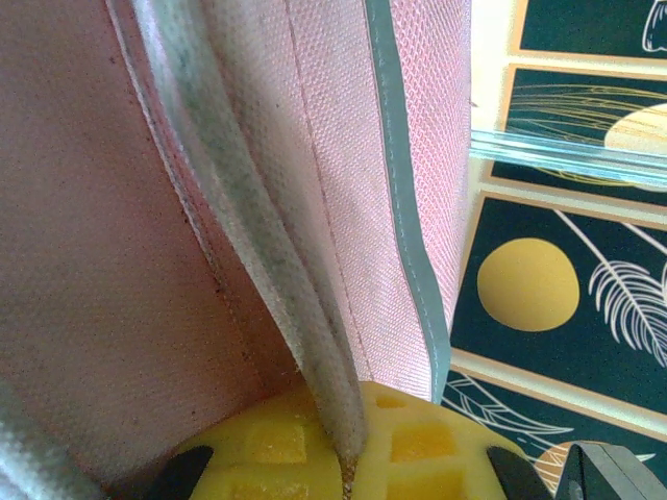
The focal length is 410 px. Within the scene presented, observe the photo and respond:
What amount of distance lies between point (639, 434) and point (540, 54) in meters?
0.631

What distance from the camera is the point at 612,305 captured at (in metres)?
0.731

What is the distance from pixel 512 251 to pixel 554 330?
0.536ft

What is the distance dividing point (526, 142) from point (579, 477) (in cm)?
73.8

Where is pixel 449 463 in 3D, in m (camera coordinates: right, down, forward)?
(0.017, 0.031, 0.060)

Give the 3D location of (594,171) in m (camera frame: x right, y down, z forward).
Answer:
(0.490, -0.151, 0.761)

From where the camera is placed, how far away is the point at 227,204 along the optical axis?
0.062m

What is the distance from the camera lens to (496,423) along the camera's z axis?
2.466 feet

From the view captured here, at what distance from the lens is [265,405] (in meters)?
0.077

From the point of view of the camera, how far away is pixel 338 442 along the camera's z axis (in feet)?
0.213

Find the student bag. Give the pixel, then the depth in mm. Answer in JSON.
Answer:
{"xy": [103, 261], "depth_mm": 58}

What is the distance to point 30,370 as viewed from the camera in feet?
0.173

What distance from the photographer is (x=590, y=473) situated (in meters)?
0.170

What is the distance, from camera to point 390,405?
0.255ft

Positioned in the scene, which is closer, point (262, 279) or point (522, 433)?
point (262, 279)

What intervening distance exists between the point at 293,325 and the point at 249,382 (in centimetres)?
2.1

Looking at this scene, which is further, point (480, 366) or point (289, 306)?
point (480, 366)
